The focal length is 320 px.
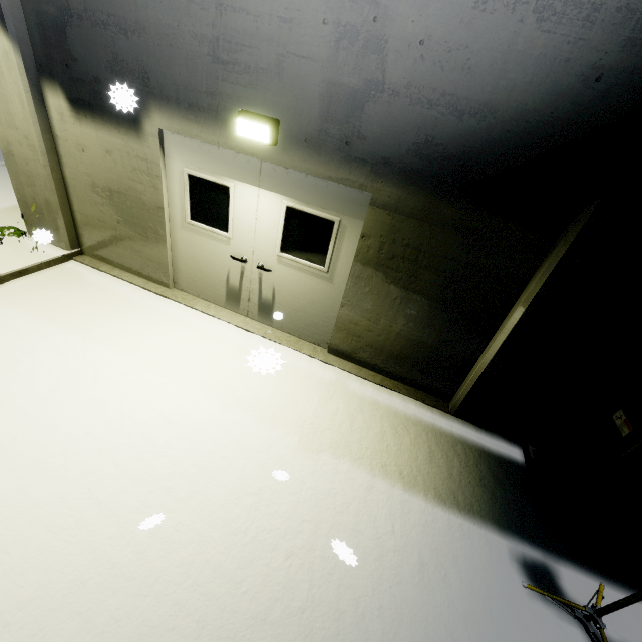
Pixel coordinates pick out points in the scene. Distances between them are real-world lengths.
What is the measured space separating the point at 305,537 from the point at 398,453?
1490mm

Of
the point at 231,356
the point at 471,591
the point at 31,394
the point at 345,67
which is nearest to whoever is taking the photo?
the point at 471,591

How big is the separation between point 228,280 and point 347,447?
10.4 feet

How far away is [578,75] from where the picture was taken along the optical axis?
2715 millimetres

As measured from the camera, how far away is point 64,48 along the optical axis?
4.17 m

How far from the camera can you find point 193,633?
7.68 feet

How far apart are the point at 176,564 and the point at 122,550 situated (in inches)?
17.8

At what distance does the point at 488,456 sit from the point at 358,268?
298cm

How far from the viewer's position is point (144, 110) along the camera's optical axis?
13.8 ft

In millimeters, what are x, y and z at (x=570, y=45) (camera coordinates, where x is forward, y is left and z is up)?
(2646, -2055, 2270)

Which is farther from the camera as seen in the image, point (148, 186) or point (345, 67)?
point (148, 186)

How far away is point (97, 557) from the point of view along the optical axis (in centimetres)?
257

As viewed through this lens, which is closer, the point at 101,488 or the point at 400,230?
the point at 101,488

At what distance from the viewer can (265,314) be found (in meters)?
5.31

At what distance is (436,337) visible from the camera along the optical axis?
4352mm

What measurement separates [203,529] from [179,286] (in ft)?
13.2

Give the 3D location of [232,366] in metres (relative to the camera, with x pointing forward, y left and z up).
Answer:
(4.53, 1.25, -0.64)

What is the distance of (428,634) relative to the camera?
261 cm

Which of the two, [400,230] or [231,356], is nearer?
[400,230]

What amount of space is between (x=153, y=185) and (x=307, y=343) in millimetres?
3299

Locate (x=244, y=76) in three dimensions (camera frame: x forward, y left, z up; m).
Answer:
(3.60, 0.86, 2.74)

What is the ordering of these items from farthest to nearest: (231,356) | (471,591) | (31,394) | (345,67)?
(231,356)
(31,394)
(345,67)
(471,591)

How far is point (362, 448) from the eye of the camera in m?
3.88
